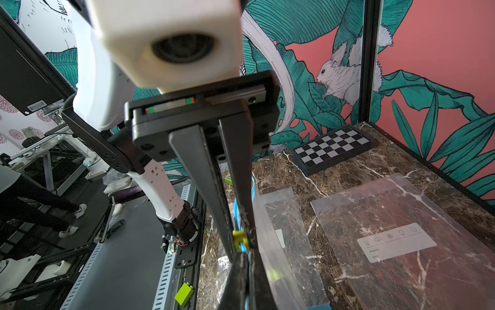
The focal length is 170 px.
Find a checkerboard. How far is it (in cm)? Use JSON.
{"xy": [344, 142], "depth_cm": 61.7}
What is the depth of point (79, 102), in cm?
25.8
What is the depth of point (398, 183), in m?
0.485
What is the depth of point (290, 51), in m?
0.589
